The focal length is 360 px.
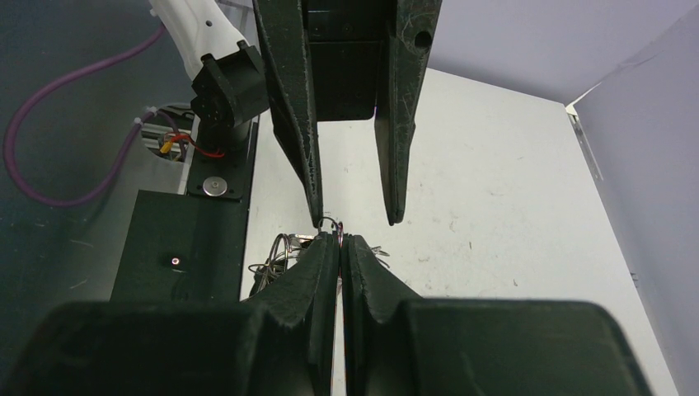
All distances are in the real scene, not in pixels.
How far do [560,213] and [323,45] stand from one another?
0.661 meters

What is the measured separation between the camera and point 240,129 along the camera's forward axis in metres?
0.465

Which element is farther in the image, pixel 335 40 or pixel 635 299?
pixel 635 299

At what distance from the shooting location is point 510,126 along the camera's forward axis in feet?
2.457

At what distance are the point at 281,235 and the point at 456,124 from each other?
1.401 ft

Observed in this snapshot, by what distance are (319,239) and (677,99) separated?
846 mm

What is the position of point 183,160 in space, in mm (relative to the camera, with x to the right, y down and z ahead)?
(-219, -49, 477)

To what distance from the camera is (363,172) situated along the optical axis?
568 millimetres

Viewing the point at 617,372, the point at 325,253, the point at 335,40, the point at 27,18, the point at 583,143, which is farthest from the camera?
the point at 583,143

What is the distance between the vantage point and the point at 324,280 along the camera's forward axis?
9.9 cm

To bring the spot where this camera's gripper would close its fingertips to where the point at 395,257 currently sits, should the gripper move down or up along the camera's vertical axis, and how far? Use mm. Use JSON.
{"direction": "down", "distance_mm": 68}

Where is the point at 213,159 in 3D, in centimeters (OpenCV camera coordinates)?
(-18.2, -5.1, 48.5)

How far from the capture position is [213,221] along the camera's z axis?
0.450 metres

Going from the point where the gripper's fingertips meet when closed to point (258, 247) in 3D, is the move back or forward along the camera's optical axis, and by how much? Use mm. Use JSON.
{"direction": "forward", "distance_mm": 308}

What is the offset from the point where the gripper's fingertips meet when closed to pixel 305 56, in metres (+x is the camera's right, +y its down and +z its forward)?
(-0.015, -0.078, 0.003)

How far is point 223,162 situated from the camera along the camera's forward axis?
0.489m

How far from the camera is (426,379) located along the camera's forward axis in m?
0.033

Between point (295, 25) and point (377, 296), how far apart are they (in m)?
0.120

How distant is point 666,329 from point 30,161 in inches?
39.47

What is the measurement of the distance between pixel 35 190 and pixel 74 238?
7.5 cm

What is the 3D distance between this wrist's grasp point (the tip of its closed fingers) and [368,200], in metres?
0.398

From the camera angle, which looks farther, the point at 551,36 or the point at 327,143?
the point at 551,36

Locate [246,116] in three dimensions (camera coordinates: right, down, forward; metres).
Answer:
(-0.115, -0.092, 0.410)

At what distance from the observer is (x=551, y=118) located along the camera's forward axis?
2.676ft

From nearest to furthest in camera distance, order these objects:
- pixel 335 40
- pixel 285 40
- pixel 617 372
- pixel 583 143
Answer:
pixel 617 372
pixel 285 40
pixel 335 40
pixel 583 143

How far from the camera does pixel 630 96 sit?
0.747 meters

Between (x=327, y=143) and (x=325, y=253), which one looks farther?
(x=327, y=143)
